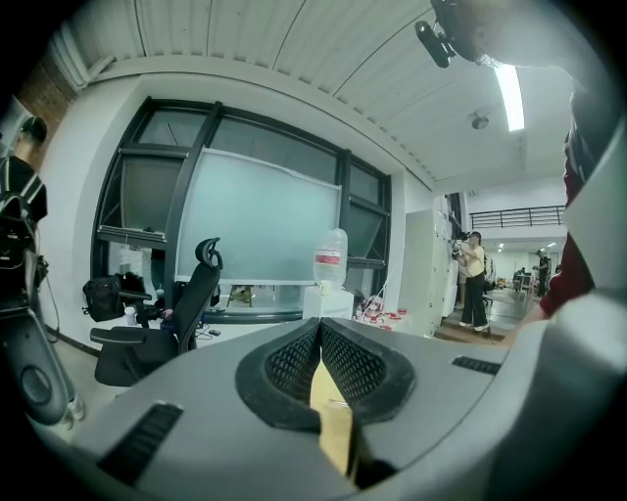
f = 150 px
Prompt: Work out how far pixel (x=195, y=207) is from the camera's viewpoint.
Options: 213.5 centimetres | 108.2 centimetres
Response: 108.2 centimetres

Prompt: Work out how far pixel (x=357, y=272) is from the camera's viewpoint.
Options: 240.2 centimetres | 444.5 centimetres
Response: 240.2 centimetres

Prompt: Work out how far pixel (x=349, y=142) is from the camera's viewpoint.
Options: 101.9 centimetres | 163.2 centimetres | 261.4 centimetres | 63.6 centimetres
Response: 163.2 centimetres

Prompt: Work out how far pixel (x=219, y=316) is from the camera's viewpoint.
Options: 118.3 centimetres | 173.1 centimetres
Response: 118.3 centimetres

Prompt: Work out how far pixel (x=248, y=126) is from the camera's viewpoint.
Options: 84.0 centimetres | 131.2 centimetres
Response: 131.2 centimetres

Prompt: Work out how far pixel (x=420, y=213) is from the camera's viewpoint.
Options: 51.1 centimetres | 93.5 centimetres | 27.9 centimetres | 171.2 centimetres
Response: 171.2 centimetres

